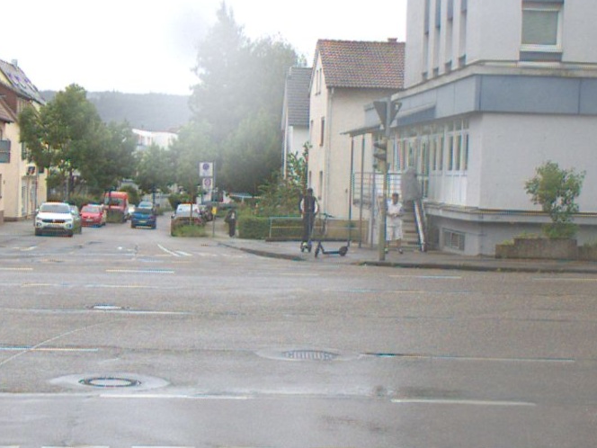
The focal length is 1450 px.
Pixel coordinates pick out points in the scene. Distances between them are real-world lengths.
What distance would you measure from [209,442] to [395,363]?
5853 millimetres

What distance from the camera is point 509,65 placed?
1601 inches

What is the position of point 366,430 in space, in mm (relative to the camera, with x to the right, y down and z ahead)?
(607, 1774, 13128)

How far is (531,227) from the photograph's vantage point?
40.9m

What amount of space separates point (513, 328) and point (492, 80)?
19536 mm

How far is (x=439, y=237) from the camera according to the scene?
47277mm

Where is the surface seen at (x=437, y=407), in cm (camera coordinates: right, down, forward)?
(135, 171, 1433)

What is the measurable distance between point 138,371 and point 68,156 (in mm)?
62704

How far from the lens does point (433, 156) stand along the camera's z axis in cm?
4923

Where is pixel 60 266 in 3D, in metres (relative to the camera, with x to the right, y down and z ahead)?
(-5.14, 0.88, 31.12)

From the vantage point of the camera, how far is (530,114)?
133 feet

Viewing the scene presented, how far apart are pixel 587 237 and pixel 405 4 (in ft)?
52.5

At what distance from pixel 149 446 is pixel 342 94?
6647 centimetres

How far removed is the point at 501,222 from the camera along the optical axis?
4086cm

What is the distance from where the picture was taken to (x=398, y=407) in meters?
14.4

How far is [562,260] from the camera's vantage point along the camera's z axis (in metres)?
36.0

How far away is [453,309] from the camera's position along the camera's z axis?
24399 millimetres

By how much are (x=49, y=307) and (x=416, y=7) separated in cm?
3158
